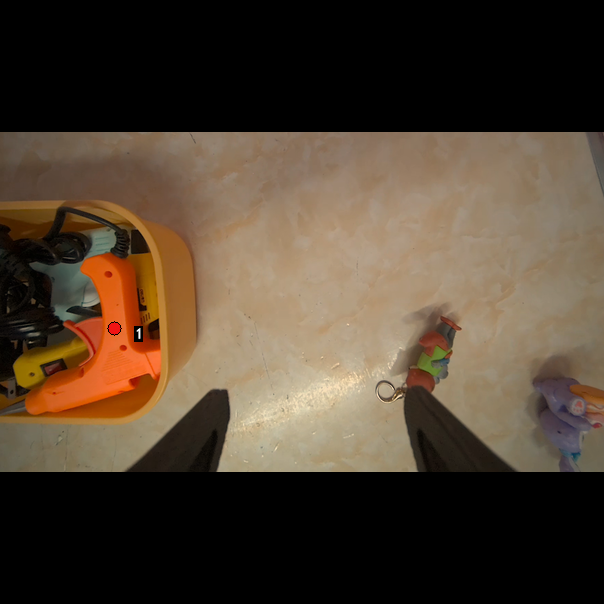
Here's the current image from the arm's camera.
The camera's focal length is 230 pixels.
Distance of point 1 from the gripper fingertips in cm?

18

